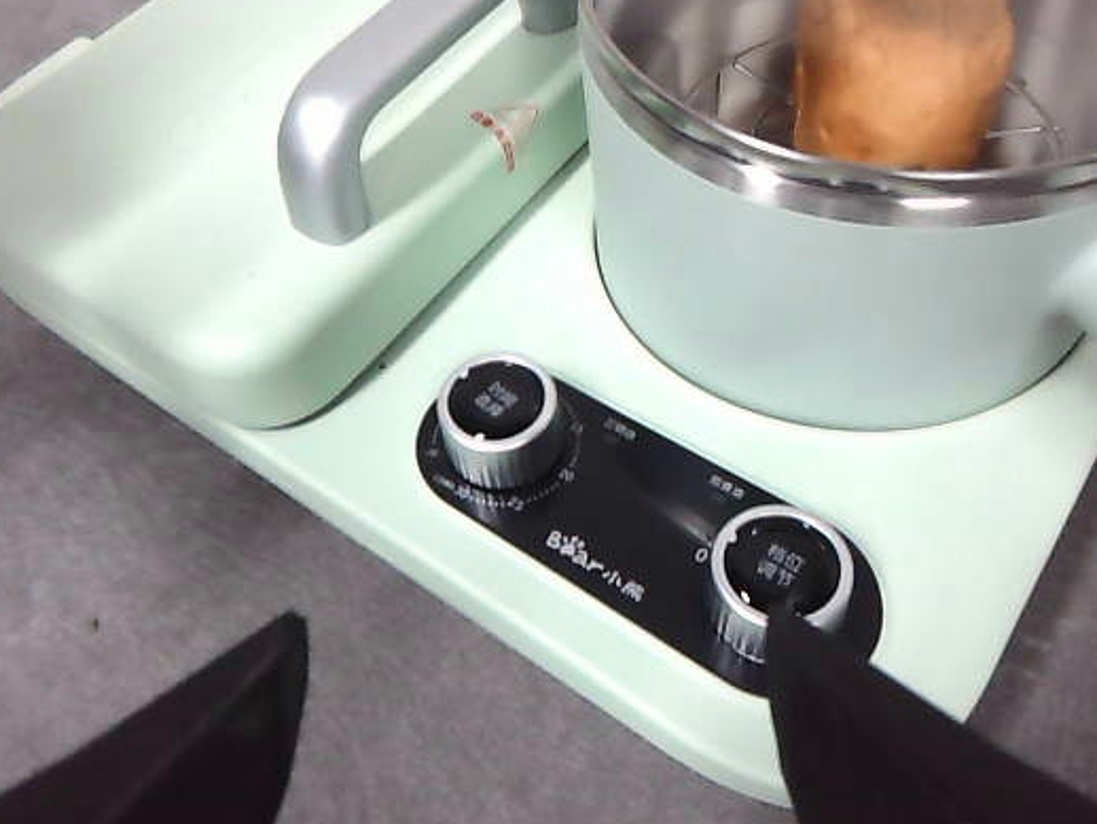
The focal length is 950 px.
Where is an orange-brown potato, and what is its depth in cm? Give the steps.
Location: (896, 45)
Edges: (796, 42), (1010, 71)
Size in pixels = √((1010 - 796)² + (71 - 42)²) = 216 px
Real size ≈ 5.5 cm
Distance from the camera = focal length × real size / size in pixels = 950 × 5.5 / 216 = 24.2 cm
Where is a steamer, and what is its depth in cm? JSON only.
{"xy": [833, 312], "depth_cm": 22.6}
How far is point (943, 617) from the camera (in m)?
0.233
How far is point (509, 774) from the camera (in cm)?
27.4
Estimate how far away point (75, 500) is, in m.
0.341
